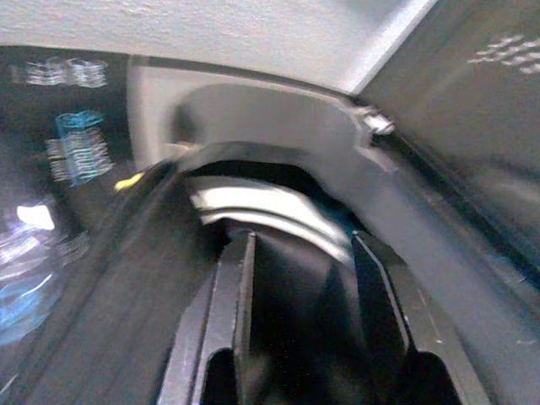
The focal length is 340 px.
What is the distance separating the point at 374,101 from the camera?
41.4cm

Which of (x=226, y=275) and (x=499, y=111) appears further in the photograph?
(x=499, y=111)

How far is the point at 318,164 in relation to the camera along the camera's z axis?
0.418 meters

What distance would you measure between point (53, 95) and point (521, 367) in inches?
15.40

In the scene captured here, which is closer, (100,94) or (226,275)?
(226,275)

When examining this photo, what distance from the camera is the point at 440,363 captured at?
0.213 feet

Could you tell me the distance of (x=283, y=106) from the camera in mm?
382

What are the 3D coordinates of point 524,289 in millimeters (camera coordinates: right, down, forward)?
(207, 75, 272)

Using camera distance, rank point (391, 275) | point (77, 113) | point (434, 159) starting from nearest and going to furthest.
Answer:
point (391, 275)
point (77, 113)
point (434, 159)

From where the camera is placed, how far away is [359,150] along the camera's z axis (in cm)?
38.7

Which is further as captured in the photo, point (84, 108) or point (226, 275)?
point (84, 108)

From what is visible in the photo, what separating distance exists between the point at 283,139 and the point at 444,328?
0.349 metres

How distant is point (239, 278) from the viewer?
0.267 feet

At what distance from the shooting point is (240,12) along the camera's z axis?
41.1 centimetres

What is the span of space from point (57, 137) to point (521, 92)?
37.1cm

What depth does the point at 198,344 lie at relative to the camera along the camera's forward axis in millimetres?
68

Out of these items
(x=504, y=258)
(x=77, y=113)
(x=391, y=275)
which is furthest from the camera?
(x=504, y=258)

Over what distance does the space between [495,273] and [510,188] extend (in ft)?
0.259

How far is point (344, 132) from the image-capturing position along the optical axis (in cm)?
39.5

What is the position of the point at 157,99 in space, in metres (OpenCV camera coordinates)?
(-0.092, -0.081, 0.279)

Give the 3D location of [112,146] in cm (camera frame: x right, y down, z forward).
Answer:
(-10.1, -3.3, 21.8)

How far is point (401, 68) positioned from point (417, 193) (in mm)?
153

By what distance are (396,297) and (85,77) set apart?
0.847ft
